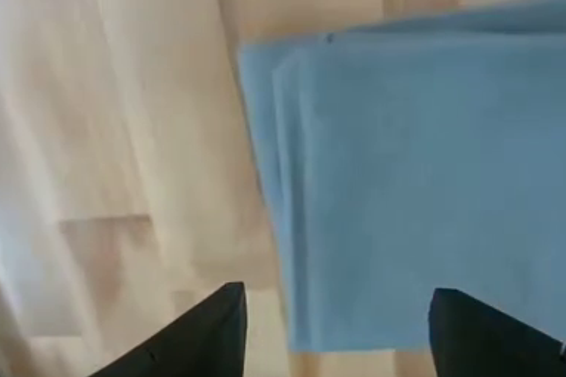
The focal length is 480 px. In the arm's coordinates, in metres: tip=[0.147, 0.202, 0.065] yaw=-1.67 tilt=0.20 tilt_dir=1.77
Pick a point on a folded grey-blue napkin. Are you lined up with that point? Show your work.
Folded grey-blue napkin: pixel (513, 172)
Where the gripper would land: (356, 214)
Offset right in the image: about 0.048 m
Offset up in the image: about 0.016 m
Image right, in the arm's axes = (cos(yaw), sin(yaw)) = (cos(-1.67), sin(-1.67)) = (-0.099, -0.995)
Image up, in the arm's axes = (-sin(yaw), cos(yaw)) = (0.995, -0.099)
Move = offset right * image right + offset up * image up = 0.048 * (-0.099, -0.995) + 0.016 * (0.995, -0.099) = (0.011, -0.049) m
New position = tip + move = (0.147, 0.202) + (0.011, -0.049) = (0.158, 0.153) m
Length of the move = sqrt(0.011^2 + (-0.049)^2) = 0.050 m
Lined up (within 0.02 m)? 0.050 >= 0.02, so no
